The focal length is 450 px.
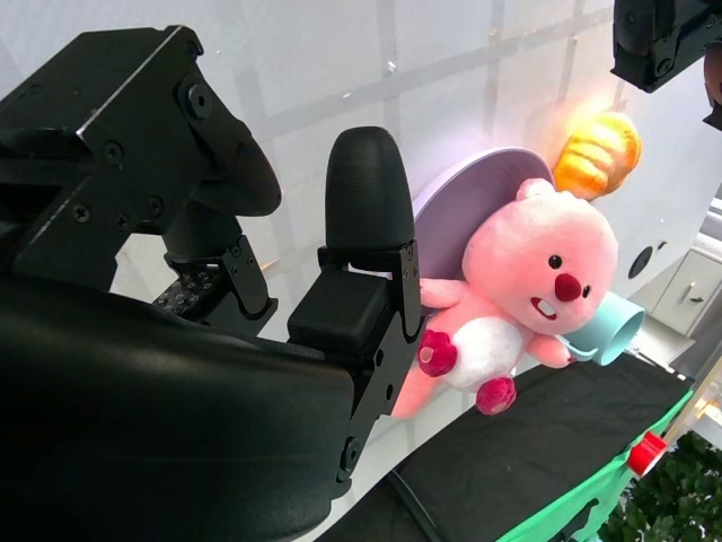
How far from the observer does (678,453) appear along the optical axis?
2.67 meters

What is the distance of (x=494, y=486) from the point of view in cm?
81.0

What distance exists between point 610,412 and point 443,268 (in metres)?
0.75

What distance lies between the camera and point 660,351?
1.51 m

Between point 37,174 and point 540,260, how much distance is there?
0.32m

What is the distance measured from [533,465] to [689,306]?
110.9 centimetres

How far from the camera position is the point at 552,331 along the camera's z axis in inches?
13.97

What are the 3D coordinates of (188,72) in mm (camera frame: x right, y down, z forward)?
(-31, -36, 79)

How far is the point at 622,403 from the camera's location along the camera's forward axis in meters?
0.92

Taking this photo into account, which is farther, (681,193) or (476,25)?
(681,193)

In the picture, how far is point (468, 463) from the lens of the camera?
836mm

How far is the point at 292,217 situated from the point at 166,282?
0.08 m

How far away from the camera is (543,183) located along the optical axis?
354 millimetres

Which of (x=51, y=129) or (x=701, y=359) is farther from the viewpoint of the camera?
(x=701, y=359)

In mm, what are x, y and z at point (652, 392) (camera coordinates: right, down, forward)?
(619, 253, 944)

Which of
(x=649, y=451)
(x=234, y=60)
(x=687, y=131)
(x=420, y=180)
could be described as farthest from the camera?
(x=649, y=451)

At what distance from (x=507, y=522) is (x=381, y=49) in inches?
31.63

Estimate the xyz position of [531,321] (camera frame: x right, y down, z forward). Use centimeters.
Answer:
(13.2, 3.7, 35.0)

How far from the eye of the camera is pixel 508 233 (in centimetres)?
34.0

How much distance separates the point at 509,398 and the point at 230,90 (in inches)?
12.05

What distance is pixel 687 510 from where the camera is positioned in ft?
8.67

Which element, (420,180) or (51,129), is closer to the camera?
(51,129)

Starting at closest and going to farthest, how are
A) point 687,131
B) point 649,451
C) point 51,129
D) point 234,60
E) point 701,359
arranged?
point 51,129 → point 234,60 → point 687,131 → point 649,451 → point 701,359
